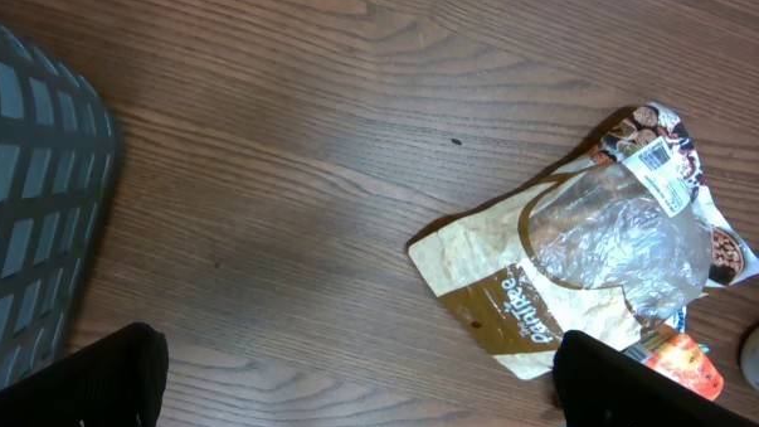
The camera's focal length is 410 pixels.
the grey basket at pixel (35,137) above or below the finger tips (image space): above
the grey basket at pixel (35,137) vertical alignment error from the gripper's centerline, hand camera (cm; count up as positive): 1.9
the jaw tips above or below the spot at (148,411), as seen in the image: above
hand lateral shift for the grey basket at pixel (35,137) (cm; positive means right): -14.4
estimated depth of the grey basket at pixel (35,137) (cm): 18.1
